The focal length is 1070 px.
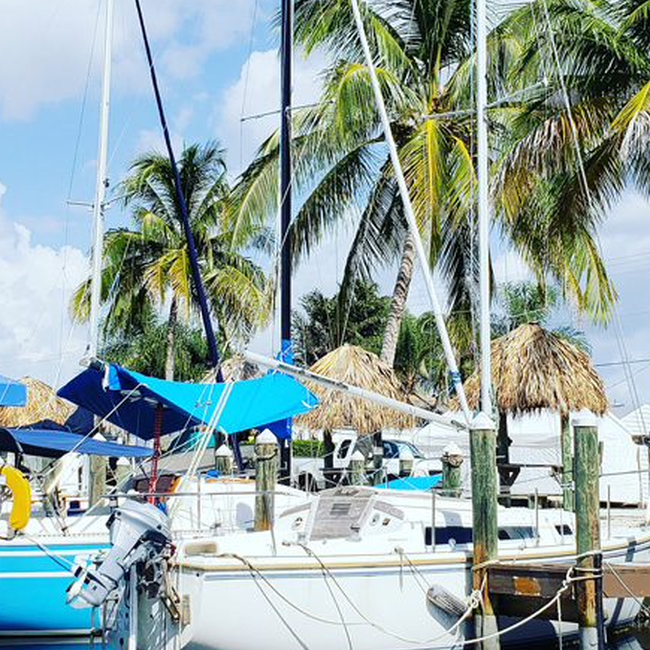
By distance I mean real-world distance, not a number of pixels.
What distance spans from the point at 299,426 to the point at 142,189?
55.1 ft

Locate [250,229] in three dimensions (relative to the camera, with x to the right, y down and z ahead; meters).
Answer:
(-1.75, -2.24, 25.04)

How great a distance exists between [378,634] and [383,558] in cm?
95

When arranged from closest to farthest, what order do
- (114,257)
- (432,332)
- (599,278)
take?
1. (599,278)
2. (114,257)
3. (432,332)

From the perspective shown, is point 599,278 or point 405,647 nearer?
point 405,647

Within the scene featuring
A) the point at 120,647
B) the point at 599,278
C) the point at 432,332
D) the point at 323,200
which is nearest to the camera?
the point at 120,647

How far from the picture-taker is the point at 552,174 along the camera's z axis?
68.1ft

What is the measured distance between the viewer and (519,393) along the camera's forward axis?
22039 millimetres

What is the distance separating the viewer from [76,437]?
1849 centimetres

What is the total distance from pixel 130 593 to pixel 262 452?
3.91m

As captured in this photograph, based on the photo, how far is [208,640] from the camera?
41.5 feet

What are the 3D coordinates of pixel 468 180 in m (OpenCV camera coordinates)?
(2.87, -2.90, 21.59)

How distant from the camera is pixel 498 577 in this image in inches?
523

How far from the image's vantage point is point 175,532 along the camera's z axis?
1417 cm

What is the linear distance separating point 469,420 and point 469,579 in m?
1.98

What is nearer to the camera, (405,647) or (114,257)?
(405,647)

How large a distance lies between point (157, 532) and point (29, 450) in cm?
608

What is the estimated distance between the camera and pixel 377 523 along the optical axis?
46.5 feet

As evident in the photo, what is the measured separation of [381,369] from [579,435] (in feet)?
35.2

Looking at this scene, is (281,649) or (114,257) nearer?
(281,649)

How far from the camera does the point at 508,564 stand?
13392mm

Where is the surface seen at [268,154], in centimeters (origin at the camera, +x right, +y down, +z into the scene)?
(-135, -405, 2547)

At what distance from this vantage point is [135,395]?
1690 centimetres
